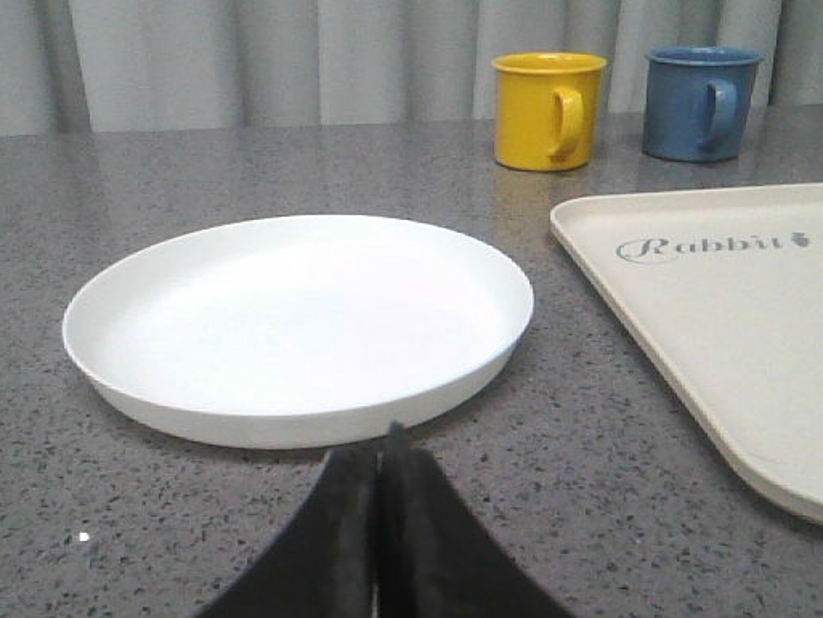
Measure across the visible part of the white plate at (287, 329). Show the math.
Actual size ≈ 16.9 cm
Opposite edges: (67, 345), (528, 318)
Size in the image = √((528 − 67)² + (345 − 318)²) = 462 px
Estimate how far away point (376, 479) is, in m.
0.113
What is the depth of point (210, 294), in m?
0.370
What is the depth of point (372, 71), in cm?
69.8
